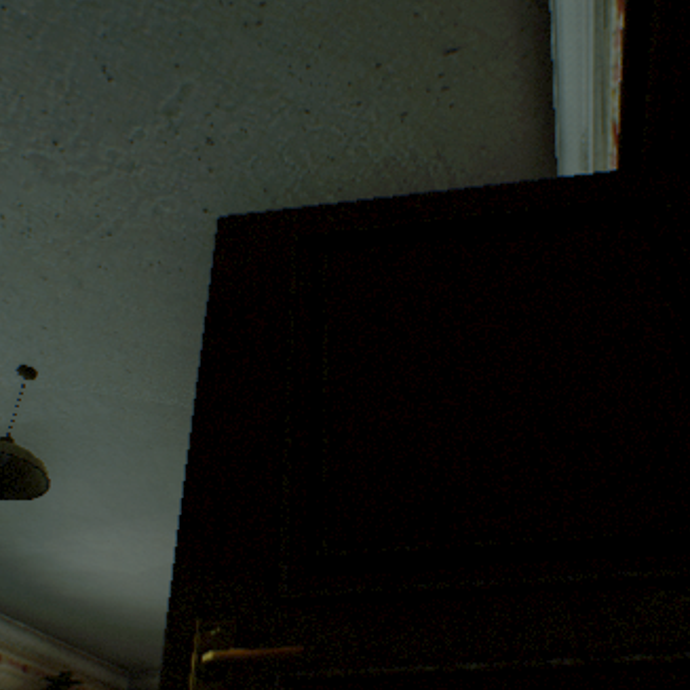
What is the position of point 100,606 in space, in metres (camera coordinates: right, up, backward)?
(-2.44, -2.63, -6.35)

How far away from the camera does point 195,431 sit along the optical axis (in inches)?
53.0

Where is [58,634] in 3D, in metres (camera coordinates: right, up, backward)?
(-3.16, -3.20, -6.96)

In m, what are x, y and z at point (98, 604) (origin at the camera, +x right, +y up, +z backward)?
(-2.44, -2.59, -6.30)

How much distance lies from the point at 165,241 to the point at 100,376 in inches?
42.3

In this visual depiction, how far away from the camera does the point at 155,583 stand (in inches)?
233

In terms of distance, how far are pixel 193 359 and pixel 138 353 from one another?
0.28m

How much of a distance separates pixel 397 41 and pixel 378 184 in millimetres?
549

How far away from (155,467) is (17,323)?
1417 millimetres

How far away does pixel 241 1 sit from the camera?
237 centimetres

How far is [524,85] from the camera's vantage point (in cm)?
259

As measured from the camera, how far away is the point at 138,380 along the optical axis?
12.3 feet

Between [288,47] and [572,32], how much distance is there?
0.93 meters

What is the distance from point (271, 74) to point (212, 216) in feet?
2.15

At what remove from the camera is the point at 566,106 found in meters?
2.58

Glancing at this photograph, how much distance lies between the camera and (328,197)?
9.56 ft

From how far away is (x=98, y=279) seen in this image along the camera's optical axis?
10.5 ft

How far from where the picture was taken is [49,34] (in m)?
2.43
